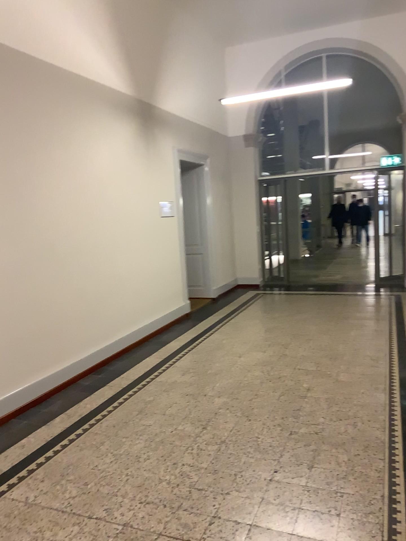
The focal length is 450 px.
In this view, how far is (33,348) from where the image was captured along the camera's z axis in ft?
12.6

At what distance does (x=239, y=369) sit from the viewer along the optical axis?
432 centimetres

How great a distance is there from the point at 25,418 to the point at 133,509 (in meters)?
1.51

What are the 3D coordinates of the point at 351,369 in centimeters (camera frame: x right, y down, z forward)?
(137, 97, 412)

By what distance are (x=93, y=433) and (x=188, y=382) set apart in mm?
1087

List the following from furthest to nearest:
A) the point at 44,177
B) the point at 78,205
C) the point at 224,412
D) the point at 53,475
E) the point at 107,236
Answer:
the point at 107,236, the point at 78,205, the point at 44,177, the point at 224,412, the point at 53,475

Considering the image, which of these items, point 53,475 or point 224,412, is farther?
point 224,412

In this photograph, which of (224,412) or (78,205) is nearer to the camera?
(224,412)

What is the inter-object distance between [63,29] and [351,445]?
170 inches

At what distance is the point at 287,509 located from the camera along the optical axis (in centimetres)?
229

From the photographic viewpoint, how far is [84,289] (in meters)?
4.51

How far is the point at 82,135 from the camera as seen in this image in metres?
4.52

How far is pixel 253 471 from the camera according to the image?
8.65 ft

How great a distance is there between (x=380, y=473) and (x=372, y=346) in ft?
7.48

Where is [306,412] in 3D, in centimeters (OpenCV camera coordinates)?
(78, 110, 336)

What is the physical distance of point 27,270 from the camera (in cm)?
379

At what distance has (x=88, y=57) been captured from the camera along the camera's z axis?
463 centimetres

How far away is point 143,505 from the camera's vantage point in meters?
2.39

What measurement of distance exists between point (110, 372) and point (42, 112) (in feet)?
8.28

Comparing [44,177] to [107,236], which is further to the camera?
[107,236]

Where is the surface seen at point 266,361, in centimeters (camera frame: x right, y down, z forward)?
(65, 97, 450)

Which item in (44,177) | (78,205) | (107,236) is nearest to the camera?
(44,177)

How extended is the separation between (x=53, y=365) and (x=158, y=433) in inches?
55.0
